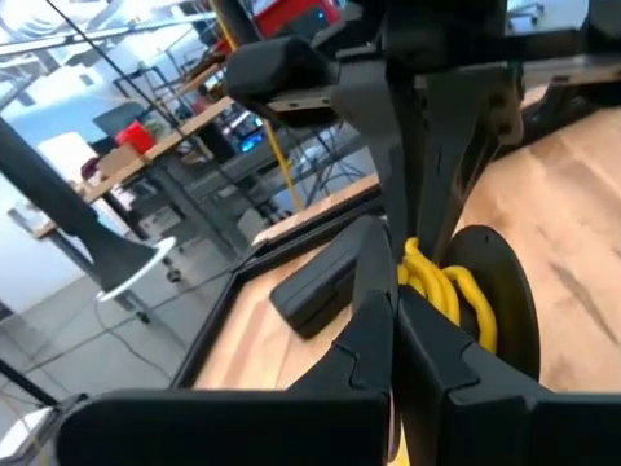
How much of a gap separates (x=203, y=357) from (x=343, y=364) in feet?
1.712

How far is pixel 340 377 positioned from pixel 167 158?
8.817ft

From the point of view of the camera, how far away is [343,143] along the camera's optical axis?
89.84 inches

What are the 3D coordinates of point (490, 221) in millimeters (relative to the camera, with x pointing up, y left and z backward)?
(11, -186, -414)

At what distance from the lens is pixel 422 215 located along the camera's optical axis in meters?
0.162

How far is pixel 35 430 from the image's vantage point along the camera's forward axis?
7.819ft

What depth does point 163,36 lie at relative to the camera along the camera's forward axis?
503.1cm

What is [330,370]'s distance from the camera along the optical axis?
6.3 centimetres

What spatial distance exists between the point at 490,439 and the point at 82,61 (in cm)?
582.8

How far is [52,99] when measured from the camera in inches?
189.78

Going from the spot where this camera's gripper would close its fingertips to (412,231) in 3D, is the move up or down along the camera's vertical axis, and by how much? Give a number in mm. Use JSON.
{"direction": "up", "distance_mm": 21}

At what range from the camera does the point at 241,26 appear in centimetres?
93.1

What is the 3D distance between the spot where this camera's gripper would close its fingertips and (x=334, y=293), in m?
0.340

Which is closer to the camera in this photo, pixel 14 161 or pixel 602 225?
pixel 602 225

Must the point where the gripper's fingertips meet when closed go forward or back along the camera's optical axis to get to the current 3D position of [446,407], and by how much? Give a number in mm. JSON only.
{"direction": "back", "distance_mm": 50}

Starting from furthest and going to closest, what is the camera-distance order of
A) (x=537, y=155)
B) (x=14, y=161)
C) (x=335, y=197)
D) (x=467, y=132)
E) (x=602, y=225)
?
(x=14, y=161) → (x=335, y=197) → (x=537, y=155) → (x=602, y=225) → (x=467, y=132)

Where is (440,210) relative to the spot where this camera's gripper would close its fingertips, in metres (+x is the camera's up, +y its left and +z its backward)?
(0.029, -0.029, -0.051)

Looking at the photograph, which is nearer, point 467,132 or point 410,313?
point 410,313

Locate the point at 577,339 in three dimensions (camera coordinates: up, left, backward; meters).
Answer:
(-0.070, -0.174, -0.255)

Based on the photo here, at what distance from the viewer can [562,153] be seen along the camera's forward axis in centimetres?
43.5

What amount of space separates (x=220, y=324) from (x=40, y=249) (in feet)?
18.011

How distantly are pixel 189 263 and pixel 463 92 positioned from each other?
406.3 cm

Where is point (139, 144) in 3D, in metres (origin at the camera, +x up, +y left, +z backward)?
(0.523, 1.004, -2.588)

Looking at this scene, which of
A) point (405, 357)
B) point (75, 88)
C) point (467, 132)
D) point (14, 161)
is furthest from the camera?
point (75, 88)

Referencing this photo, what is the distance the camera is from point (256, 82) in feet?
0.645

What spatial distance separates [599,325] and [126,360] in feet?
10.403

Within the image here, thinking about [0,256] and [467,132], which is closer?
[467,132]
